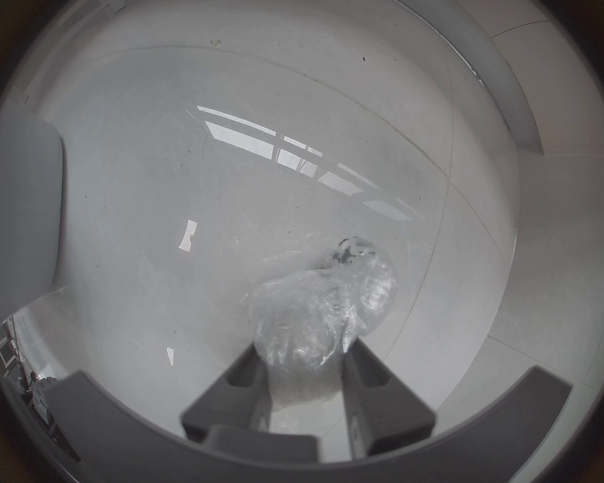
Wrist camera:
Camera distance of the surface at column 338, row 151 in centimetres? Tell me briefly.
It's roughly 10.9 centimeters from the lens.
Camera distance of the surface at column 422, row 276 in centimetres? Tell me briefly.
It's roughly 14.2 centimeters from the lens.
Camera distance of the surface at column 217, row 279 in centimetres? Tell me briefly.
It's roughly 9.8 centimeters from the lens.
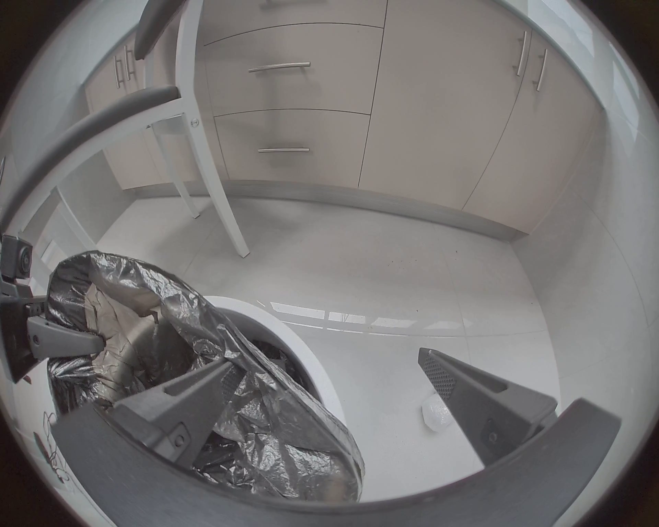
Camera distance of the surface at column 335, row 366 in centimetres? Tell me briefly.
It's roughly 33.1 centimeters from the lens.
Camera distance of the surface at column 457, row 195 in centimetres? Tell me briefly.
It's roughly 48.6 centimeters from the lens.
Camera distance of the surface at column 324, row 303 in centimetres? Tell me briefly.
It's roughly 41.7 centimeters from the lens.
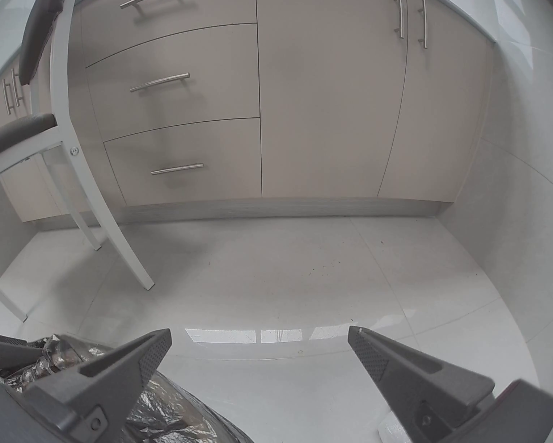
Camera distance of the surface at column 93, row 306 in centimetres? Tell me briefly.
It's roughly 31.8 centimeters from the lens.
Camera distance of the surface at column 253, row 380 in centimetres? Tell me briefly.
It's roughly 26.0 centimeters from the lens.
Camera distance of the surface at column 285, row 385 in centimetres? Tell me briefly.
It's roughly 25.6 centimeters from the lens.
